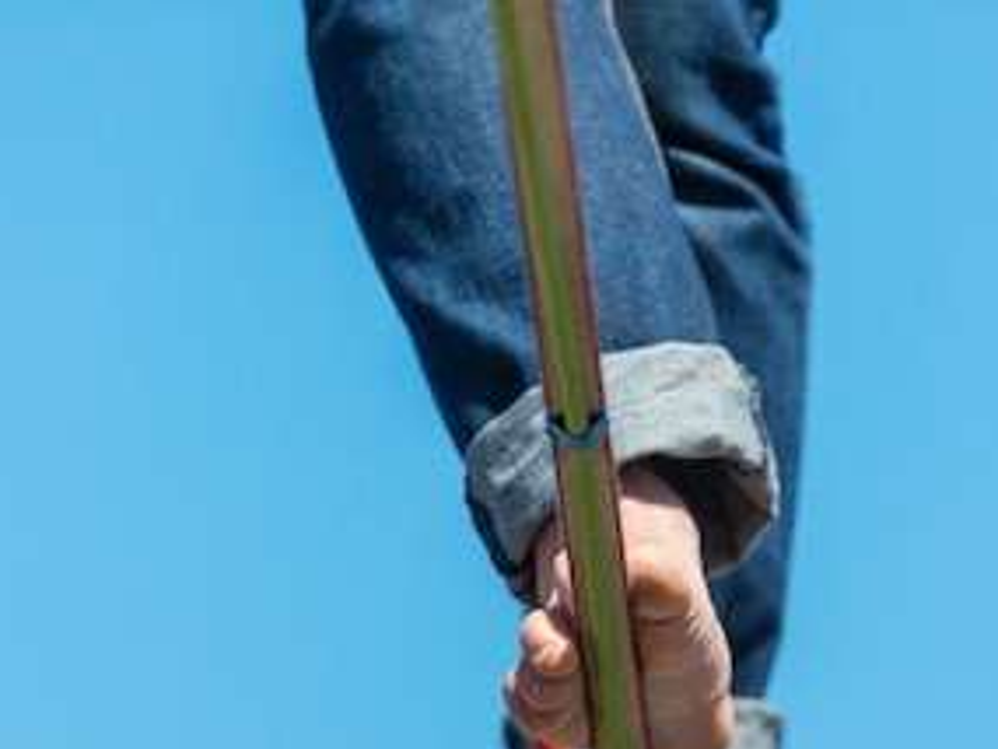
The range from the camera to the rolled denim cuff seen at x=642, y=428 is 2.1m.
